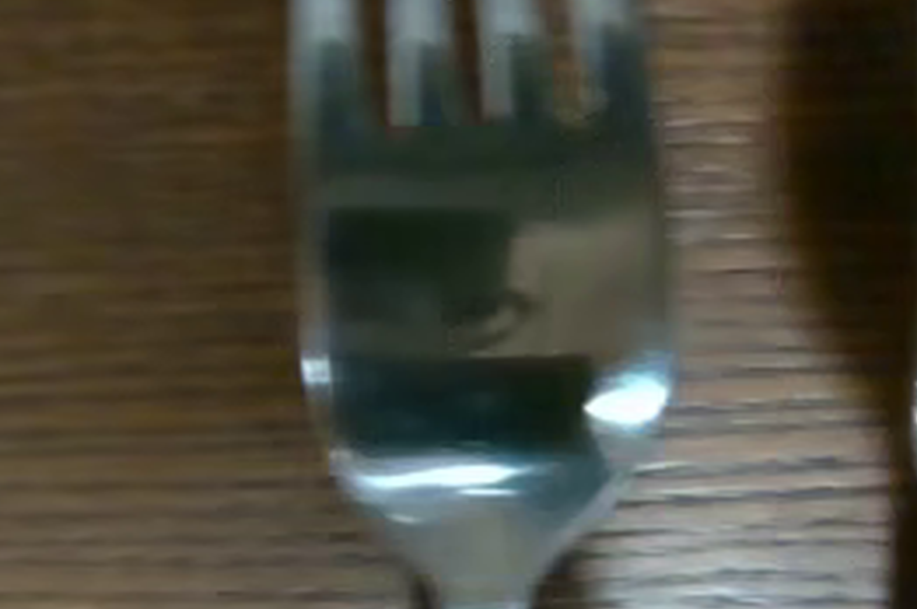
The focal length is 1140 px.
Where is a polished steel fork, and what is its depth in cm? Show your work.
Pixel: (481, 246)
Edge pixels: (337, 478), (631, 469)
Size in the image = sqrt((631 - 337)^2 + (478 - 469)^2) = 294 px
Physical size: about 2.3 cm
Depth = focal length * physical size / size in the image = 1140 * 2.3 / 294 = 8.9 cm
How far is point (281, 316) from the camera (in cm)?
10.0
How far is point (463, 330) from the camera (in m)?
0.082
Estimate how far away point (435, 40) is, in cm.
8.3
